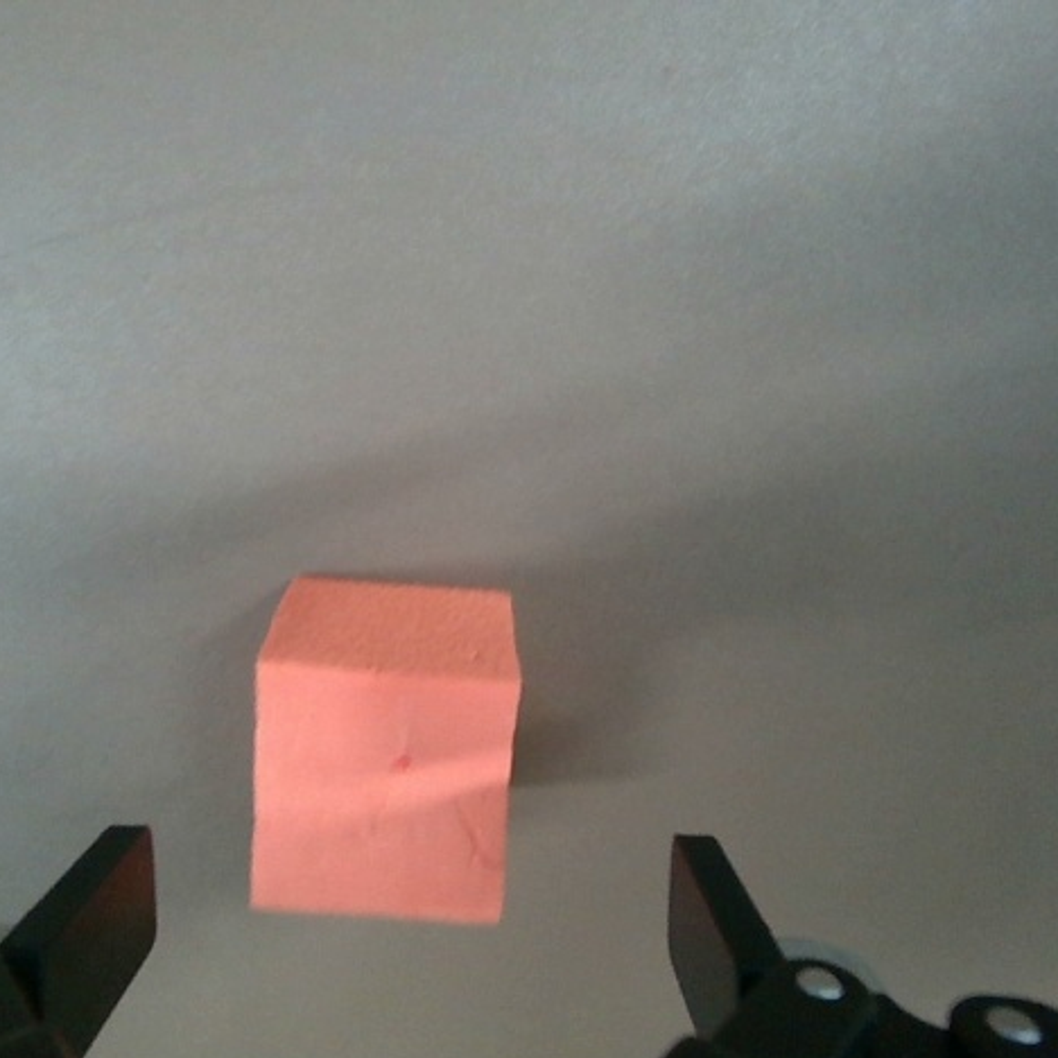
100 mm: is the orange block near (387,749) wider than that? (yes/no)
Answer:
no
What's the real length of the orange block near (387,749), longest dimension?
Answer:
Roughly 82 mm.
Quick one: depth of the orange block near (387,749)?
Answer:
Roughly 190 mm.
